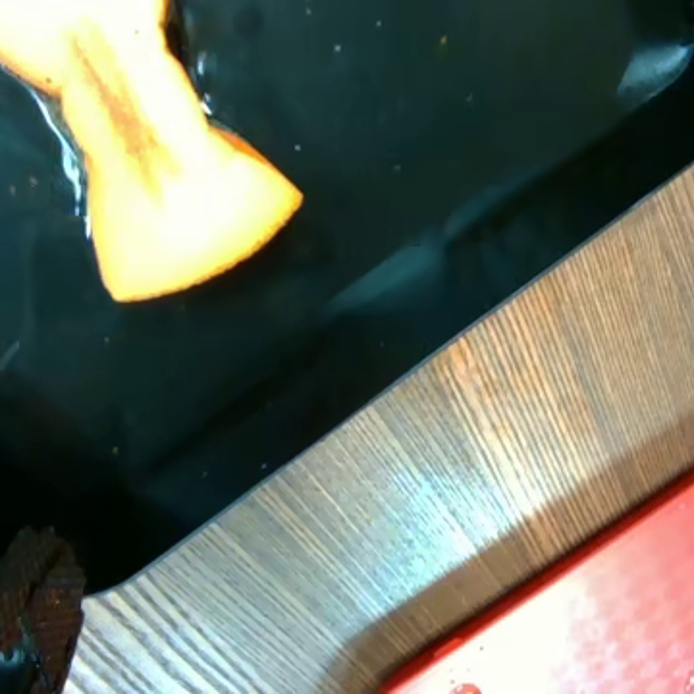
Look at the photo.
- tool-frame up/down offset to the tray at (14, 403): 2.1 cm down.
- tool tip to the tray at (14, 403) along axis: 8.3 cm.
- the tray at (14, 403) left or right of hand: Left.
